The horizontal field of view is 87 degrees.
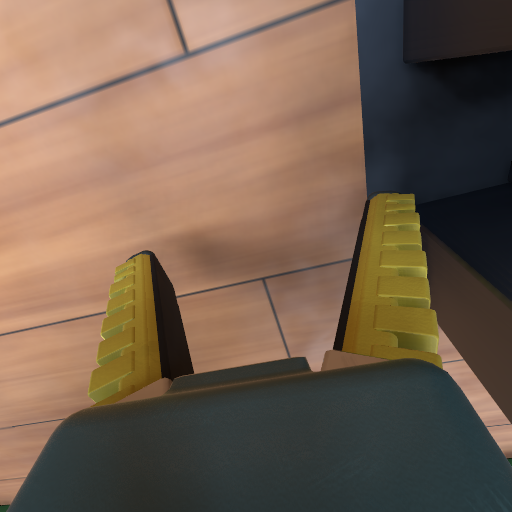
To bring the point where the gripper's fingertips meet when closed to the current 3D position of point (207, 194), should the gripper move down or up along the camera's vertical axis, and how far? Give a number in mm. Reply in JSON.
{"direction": "up", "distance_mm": 30}

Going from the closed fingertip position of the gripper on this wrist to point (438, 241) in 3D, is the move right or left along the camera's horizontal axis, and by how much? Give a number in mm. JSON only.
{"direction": "right", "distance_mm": 82}

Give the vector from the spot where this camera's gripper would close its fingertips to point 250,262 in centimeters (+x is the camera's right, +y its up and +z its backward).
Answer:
(-0.6, -0.9, -3.8)

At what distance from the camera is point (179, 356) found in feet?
0.300

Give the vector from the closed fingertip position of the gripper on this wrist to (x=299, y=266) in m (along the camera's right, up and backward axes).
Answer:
(0.027, -0.012, -0.039)

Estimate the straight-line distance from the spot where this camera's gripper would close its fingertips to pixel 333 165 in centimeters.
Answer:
5.9

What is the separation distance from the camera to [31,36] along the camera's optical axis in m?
0.116

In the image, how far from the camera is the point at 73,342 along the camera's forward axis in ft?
0.737

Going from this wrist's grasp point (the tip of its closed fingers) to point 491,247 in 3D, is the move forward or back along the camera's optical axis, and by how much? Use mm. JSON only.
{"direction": "back", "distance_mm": 30}

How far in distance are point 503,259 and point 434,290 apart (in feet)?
0.123

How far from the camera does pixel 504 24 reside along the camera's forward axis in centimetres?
6.7

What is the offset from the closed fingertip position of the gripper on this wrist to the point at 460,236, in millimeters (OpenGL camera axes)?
(90, 4, 19)

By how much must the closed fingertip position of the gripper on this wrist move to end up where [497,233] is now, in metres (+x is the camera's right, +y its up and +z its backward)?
(0.103, 0.005, 0.024)

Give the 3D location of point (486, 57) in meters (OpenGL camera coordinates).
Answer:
(0.101, 0.087, -0.118)

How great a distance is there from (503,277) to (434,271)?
0.036 m

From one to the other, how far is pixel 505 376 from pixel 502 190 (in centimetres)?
9.8

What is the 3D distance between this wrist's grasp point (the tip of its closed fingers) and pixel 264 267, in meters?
0.042

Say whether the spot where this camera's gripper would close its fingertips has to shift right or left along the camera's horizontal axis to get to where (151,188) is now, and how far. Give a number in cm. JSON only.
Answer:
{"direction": "left", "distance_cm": 6.1}

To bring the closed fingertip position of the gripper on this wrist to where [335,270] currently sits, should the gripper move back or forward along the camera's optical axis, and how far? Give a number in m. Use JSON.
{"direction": "forward", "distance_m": 0.041}

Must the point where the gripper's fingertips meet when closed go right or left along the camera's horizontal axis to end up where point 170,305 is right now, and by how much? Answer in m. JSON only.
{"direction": "left", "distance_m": 0.039}
